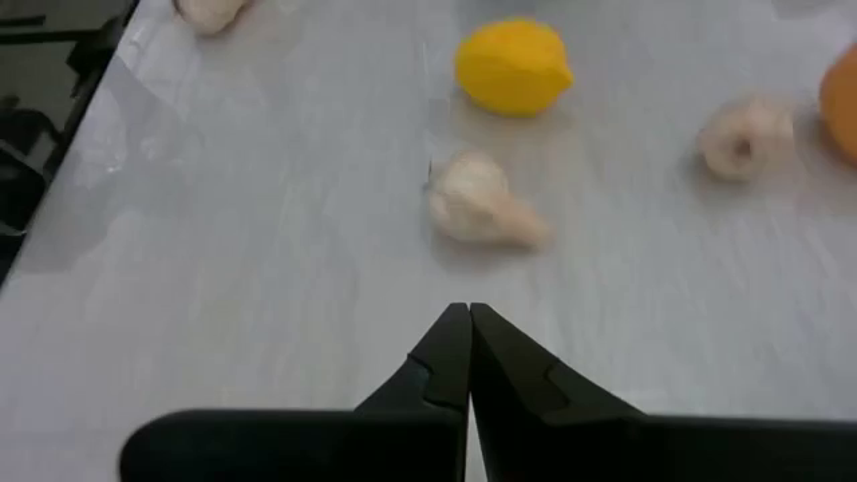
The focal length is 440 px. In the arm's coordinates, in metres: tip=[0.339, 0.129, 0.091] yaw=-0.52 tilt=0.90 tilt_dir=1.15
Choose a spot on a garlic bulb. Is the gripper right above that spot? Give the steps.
Garlic bulb: at (747, 129)
Spot straight below the gripper: (482, 393)
Offset right in the image: about 0.135 m
Offset up in the image: about 0.115 m
Image right, in the arm's axes = (cos(yaw), sin(yaw)) = (cos(-0.52), sin(-0.52)) = (0.868, -0.497)
Image up, in the arm's axes = (-sin(yaw), cos(yaw)) = (0.497, 0.868)
Move = offset right * image right + offset up * image up = 0.135 * (0.868, -0.497) + 0.115 * (0.497, 0.868) = (0.174, 0.033) m
Goal = tip + move = (0.339, 0.129) + (0.174, 0.033) = (0.513, 0.162) m
Length of the move = sqrt(0.174^2 + 0.033^2) = 0.177 m
Lined up (within 0.02 m)? 0.177 >= 0.02, so no
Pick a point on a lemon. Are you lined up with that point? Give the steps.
Lemon: at (513, 72)
Spot straight below the gripper: (482, 393)
Offset right in the image: about 0.026 m
Offset up in the image: about 0.162 m
Image right, in the arm's axes = (cos(yaw), sin(yaw)) = (cos(-0.52), sin(-0.52)) = (0.868, -0.497)
Image up, in the arm's axes = (-sin(yaw), cos(yaw)) = (0.497, 0.868)
Move = offset right * image right + offset up * image up = 0.026 * (0.868, -0.497) + 0.162 * (0.497, 0.868) = (0.103, 0.128) m
Goal = tip + move = (0.339, 0.129) + (0.103, 0.128) = (0.442, 0.257) m
Length of the move = sqrt(0.103^2 + 0.128^2) = 0.164 m
Lined up (within 0.02 m)? 0.164 >= 0.02, so no
